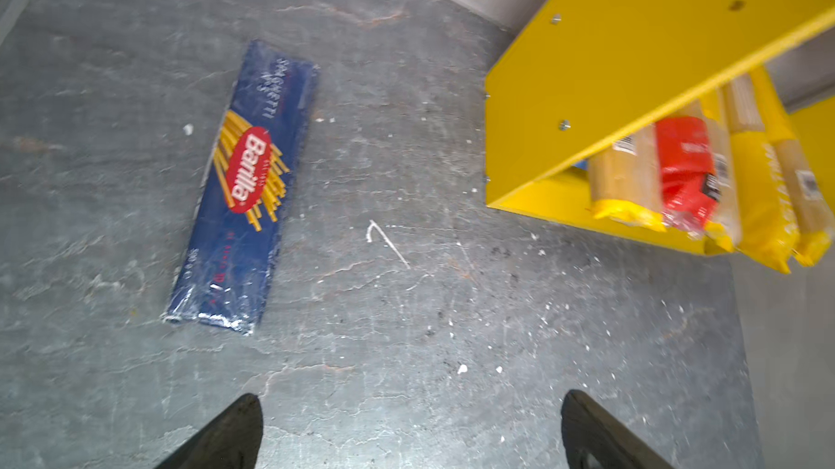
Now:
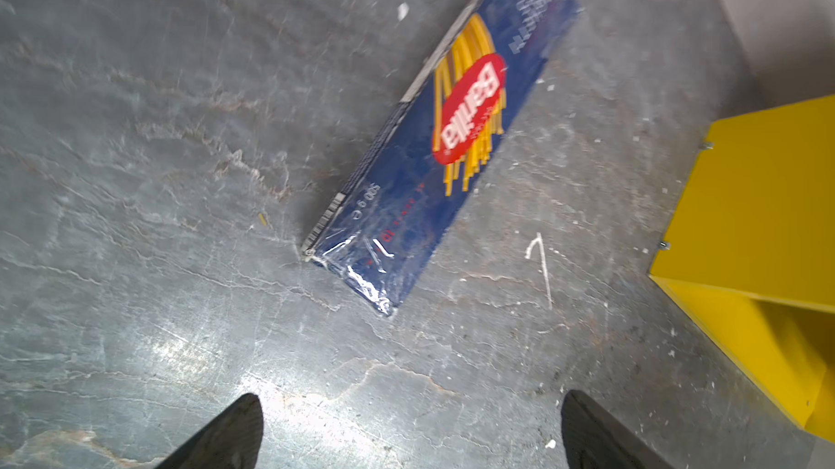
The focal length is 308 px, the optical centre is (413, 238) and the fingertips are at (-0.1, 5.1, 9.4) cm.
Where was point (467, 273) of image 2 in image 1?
[322, 275]
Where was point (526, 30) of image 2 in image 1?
[272, 100]
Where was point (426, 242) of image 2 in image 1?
[255, 268]
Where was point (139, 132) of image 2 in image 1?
[16, 298]
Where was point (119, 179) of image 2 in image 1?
[12, 335]
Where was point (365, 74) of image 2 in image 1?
[177, 181]
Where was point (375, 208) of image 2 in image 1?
[200, 264]
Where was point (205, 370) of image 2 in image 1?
[128, 439]
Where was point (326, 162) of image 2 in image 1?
[169, 252]
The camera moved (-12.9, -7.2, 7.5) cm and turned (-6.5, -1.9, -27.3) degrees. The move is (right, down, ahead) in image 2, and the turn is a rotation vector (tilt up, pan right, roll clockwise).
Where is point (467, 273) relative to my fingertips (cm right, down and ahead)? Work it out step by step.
Match in image 1: (322, 275)
Lens distortion: small
Corrected for the turn = (322, 275) rotated by (6.5, 1.9, 27.3) degrees = (334, 198)
Shift in x = 334 - 467 = -133 px
Pixels from centre = 334 - 413 = -79 px
Depth = (focal length * move right - pixels from centre * move ahead) / shift = (308 * (-12.9) - (-79) * 7.5) / (-133) = (-3973.2 - (-592.5)) / (-133) = -3380.7 / (-133) = 25.4 cm
Right of the camera ~ 4.5 cm
Down from the camera ~ 2.7 cm
From the fingertips = (right, down, depth) - fingertips = (4.5, 2.7, 25.4) - (-0.1, 5.1, 9.4) = (4.6, -2.4, 16.0) cm
If I closed now, would that point be between the fingertips? no
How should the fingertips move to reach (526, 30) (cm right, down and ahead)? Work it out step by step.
Match in image 1: (272, 100)
Lens distortion: small
Corrected for the turn = (272, 100) rotated by (6.5, 1.9, 27.3) degrees = (366, 7)
Shift in x = 366 - 526 = -160 px
Pixels from centre = 366 - 413 = -47 px
Depth = (focal length * move right - pixels from centre * move ahead) / shift = (308 * (-12.9) - (-47) * 7.5) / (-160) = (-3973.2 - (-352.5)) / (-160) = -3620.7 / (-160) = 22.6 cm
Right of the camera ~ 8.3 cm
Down from the camera ~ -14.2 cm
From the fingertips = (right, down, depth) - fingertips = (8.3, -14.2, 22.6) - (-0.1, 5.1, 9.4) = (8.4, -19.3, 13.2) cm
If I closed now, would that point be between the fingertips? no
